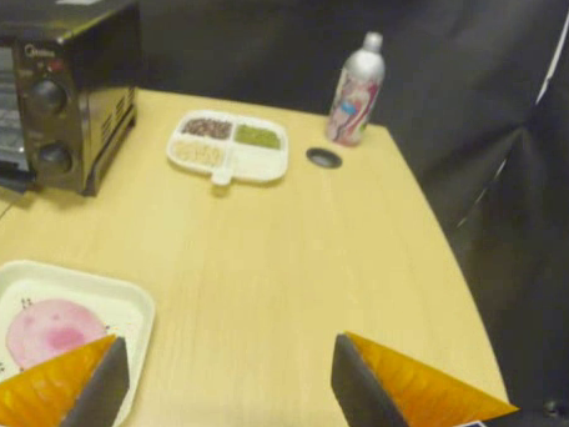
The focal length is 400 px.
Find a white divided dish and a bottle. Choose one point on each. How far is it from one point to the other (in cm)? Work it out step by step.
White divided dish: at (215, 156), depth: about 50.9 cm
Bottle: at (364, 65), depth: about 51.8 cm
Offset across the image: about 25.8 cm
Depth offset = 51.8 - 50.9 = 0.9 cm
Straight-line distance = sqrt(offset across the image^2 + depth offset^2) = sqrt(25.8^2 + 0.9^2) = 25.8 cm
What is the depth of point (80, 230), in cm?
39.4
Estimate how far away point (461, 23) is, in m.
0.598
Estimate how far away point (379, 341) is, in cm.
31.8
